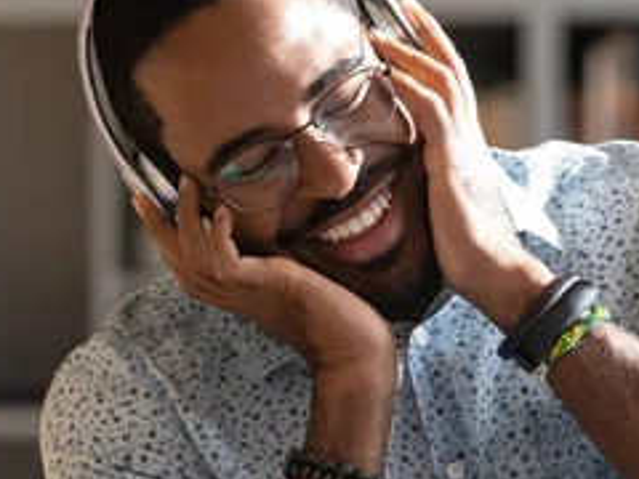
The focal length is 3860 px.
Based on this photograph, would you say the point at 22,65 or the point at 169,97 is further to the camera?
the point at 22,65

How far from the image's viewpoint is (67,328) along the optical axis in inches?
244

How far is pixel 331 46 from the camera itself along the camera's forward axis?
2726mm

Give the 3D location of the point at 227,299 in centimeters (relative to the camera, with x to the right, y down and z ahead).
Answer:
(-7, 4, 283)

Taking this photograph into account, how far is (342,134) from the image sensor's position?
2738 millimetres

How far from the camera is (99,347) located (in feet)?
9.54

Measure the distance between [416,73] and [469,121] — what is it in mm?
55

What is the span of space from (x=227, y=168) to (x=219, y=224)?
0.05 meters

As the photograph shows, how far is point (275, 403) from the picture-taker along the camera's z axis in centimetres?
292

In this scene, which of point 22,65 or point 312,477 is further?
point 22,65

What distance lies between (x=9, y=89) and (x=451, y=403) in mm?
3332

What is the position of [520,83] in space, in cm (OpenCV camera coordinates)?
(30, -23, 577)

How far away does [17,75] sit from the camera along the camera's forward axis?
243 inches

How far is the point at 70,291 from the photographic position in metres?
6.21

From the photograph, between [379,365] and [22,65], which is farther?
[22,65]

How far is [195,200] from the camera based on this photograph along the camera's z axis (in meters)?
2.84

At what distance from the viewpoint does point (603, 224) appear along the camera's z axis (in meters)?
2.95

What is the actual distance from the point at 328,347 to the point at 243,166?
0.15 metres

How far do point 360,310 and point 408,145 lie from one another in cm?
13

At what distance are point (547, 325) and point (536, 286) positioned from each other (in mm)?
38

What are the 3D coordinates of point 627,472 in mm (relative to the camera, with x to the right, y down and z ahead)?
(215, 163, 2696)
